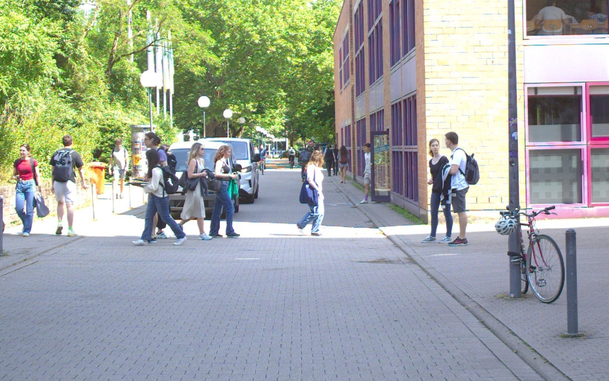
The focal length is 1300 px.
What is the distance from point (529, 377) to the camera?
887cm

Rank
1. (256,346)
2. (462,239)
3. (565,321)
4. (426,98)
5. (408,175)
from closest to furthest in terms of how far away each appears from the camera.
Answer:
(256,346)
(565,321)
(462,239)
(426,98)
(408,175)

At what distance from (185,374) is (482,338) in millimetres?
2901

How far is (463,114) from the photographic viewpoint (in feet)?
85.8

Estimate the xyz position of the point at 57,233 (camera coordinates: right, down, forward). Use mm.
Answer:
(-4560, 790, 24115)

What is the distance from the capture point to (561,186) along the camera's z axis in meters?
26.4

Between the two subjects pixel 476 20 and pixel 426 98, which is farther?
pixel 426 98

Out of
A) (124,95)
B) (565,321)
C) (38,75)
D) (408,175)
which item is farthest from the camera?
(124,95)

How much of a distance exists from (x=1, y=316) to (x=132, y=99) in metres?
50.6

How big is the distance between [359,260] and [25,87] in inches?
387

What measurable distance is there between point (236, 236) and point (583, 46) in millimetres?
8130

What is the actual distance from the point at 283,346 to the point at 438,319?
7.14 ft

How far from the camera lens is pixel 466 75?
85.7ft

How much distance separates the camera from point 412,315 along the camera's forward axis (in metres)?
12.4

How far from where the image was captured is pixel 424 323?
39.0 feet

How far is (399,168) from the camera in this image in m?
37.9

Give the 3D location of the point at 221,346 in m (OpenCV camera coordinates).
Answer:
(-0.67, 1.25, 10.52)

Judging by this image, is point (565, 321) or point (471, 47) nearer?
point (565, 321)

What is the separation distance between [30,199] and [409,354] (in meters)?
14.7

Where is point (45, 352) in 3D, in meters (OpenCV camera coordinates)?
(-2.01, 1.25, 10.14)

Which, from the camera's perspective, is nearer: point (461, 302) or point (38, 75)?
point (461, 302)

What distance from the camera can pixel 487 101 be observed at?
26147 mm

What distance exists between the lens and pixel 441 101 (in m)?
26.1
